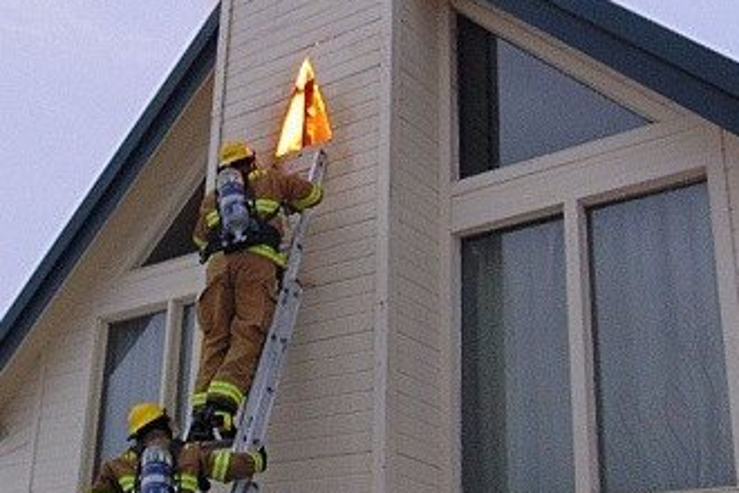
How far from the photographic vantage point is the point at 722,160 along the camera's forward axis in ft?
23.2

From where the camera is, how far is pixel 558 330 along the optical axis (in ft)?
24.5

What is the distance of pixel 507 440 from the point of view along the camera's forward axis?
7463mm

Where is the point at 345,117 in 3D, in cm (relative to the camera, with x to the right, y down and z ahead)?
(-16, -87, 837)

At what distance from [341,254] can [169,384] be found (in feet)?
6.92

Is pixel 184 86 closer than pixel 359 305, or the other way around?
pixel 359 305

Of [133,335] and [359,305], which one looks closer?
[359,305]

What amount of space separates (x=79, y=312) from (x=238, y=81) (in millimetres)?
2552

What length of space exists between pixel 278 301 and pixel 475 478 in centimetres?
158

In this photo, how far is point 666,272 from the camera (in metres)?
7.17

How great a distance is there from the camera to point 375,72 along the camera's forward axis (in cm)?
833

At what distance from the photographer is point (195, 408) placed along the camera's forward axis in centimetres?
707

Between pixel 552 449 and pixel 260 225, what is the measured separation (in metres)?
2.16

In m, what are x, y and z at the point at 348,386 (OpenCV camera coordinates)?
(-0.13, 0.84, 7.57)

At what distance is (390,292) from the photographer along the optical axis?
7583 mm

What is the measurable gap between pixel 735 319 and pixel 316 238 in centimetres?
277

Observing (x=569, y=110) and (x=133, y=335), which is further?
(x=133, y=335)

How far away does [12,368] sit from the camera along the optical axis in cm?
1039

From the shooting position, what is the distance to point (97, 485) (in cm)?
706

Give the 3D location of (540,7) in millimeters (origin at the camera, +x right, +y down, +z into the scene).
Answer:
(1051, -1464, 7653)

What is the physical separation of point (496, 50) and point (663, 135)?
1.67 m
